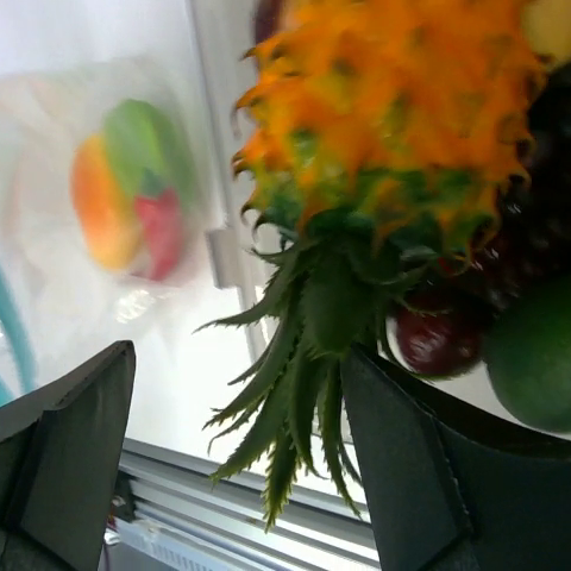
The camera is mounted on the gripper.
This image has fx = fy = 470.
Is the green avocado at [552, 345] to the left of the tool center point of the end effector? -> No.
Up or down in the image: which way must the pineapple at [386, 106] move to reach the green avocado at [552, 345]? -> Down.
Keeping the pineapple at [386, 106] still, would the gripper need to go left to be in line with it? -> No.
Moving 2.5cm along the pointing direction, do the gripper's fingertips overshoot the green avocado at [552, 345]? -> Yes.
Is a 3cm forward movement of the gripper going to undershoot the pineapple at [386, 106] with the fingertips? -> Yes.
